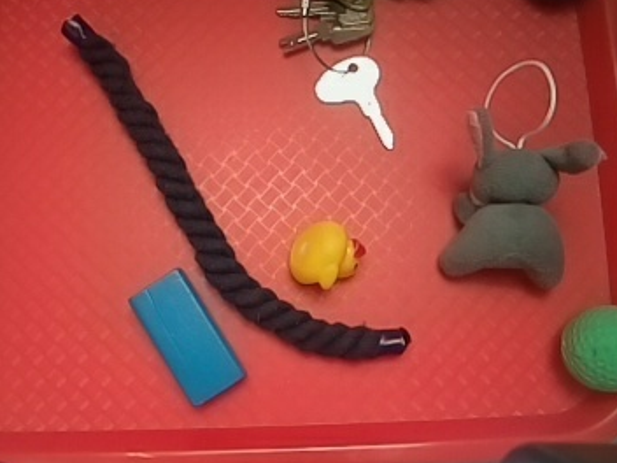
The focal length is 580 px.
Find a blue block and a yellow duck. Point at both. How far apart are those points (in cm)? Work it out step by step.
Blue block: at (186, 337), depth ≈ 29.5 cm
Yellow duck: at (325, 256), depth ≈ 27.7 cm
Difference across the image ≈ 7.9 cm
Depth difference = 29.5 - 27.7 = 1.8 cm
Distance = sqrt(difference across the image^2 + depth difference^2) = sqrt(7.9^2 + 1.8^2) = 8.1 cm
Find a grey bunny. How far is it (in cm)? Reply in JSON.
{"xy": [514, 204], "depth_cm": 26.7}
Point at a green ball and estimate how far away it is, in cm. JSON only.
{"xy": [609, 348], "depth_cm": 26.4}
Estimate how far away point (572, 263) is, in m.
0.293
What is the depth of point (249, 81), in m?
0.313
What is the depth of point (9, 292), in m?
0.313
